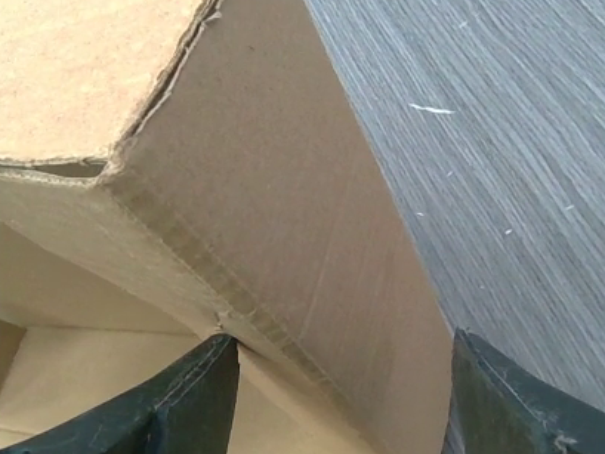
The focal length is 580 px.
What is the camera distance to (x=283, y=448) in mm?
243

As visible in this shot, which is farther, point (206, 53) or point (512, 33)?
point (512, 33)

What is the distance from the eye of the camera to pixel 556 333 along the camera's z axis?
0.715 ft

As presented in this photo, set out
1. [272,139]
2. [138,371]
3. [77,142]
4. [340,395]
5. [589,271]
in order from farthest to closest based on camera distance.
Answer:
[138,371]
[589,271]
[340,395]
[272,139]
[77,142]

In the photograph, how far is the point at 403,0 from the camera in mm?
343

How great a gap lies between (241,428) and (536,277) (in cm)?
14.4

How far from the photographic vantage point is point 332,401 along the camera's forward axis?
13.8 centimetres

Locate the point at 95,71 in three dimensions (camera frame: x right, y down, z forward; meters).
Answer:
(-0.033, -0.025, 0.097)

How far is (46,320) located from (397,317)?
224 mm

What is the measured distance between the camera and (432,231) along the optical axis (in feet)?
0.864

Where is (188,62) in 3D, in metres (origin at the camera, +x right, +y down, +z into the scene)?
(-0.017, -0.025, 0.091)

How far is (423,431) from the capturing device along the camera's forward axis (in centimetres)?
19.2

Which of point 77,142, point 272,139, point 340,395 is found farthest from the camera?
point 340,395

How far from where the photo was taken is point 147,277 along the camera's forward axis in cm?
11.7

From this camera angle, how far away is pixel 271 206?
109 mm

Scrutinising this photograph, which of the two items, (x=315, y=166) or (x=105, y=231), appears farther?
(x=315, y=166)

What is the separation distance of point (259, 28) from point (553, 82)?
0.213m

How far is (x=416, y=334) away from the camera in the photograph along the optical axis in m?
0.180

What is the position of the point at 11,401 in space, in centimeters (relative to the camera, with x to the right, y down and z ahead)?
(-15.9, 9.6, 32.2)

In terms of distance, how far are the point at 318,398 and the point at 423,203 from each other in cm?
15.1

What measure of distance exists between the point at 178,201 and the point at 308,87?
1.71 inches

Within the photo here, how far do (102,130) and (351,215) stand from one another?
2.62 inches

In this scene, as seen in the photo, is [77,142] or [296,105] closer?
[77,142]
